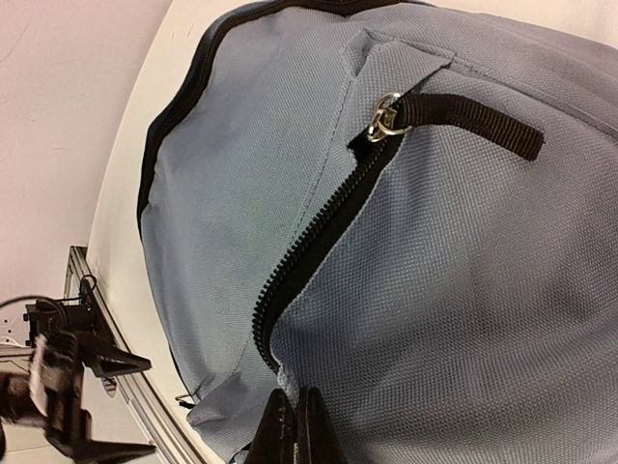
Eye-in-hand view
### need distance point <460, 254> to point <553, 56>
(Unit: cm)
about 10.2 cm

### What is the distance between the camera and point <478, 28> in cm?
about 12.2 cm

### Locate the open zipper with one point.
<319, 242>

